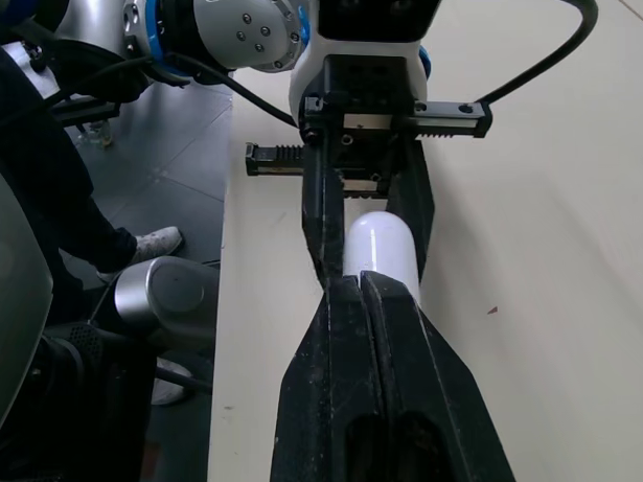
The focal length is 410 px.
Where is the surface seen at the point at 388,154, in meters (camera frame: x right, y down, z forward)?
(0.028, -0.037, 0.173)

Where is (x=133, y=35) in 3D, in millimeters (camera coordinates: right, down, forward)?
(-125, -137, 269)

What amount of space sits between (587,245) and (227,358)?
24.0 cm

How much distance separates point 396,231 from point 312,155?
0.177 feet

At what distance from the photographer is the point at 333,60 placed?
0.159 metres

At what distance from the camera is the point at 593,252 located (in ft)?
0.830

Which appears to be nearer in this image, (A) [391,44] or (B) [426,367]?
(B) [426,367]

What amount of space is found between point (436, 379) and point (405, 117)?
12.2cm

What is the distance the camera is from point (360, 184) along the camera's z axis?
18.6 centimetres

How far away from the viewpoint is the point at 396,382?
2.37 inches

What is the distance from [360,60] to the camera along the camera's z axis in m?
0.160

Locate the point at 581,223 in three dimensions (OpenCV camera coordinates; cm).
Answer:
(17.4, -1.2, 26.6)

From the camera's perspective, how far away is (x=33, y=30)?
0.252 metres

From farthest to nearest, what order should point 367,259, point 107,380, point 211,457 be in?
point 107,380, point 211,457, point 367,259

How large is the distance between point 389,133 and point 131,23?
210mm

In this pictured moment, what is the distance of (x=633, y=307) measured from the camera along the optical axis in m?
0.229

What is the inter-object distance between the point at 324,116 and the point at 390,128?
0.027m

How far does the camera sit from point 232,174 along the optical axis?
0.335 meters

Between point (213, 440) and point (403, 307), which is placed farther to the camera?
point (213, 440)

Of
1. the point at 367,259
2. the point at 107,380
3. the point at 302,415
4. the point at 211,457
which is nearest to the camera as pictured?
the point at 302,415

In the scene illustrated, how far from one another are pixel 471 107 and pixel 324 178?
73 mm

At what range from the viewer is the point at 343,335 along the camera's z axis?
68 mm

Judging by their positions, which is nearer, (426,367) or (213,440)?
(426,367)
